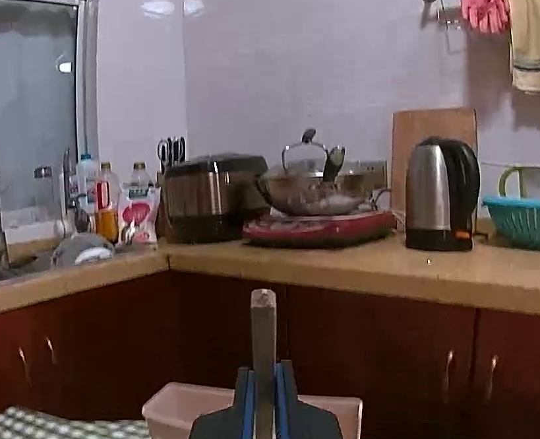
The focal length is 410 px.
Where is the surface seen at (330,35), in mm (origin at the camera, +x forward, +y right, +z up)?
(1250, 198, 621)

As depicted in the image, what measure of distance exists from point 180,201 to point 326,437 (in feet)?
3.379

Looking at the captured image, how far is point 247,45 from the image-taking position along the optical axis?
147.2cm

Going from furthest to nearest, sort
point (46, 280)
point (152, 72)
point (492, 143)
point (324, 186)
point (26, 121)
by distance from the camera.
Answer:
point (152, 72), point (26, 121), point (492, 143), point (324, 186), point (46, 280)

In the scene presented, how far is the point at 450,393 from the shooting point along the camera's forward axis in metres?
0.556

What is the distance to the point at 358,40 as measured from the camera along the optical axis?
3.906ft

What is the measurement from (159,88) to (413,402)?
1.505m

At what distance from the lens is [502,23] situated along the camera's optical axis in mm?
813

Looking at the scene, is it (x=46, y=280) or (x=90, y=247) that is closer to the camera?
(x=46, y=280)

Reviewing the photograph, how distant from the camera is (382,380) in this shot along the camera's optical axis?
0.632m

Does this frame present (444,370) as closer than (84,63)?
Yes

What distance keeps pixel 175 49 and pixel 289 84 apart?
644mm

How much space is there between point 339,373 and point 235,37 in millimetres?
1323

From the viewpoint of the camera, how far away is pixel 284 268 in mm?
739

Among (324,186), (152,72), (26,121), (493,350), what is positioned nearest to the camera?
(493,350)

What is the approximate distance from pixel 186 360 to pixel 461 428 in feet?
2.238

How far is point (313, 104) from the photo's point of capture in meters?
1.320

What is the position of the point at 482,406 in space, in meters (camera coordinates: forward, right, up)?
(0.520, 0.336, -0.280)

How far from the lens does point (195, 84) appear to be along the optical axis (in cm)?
167.5

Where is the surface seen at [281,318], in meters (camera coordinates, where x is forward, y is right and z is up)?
(0.762, 0.022, -0.189)

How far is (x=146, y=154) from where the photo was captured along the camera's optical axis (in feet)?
5.148

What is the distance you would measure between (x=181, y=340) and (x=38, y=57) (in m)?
1.295

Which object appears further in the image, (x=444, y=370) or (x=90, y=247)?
(x=90, y=247)
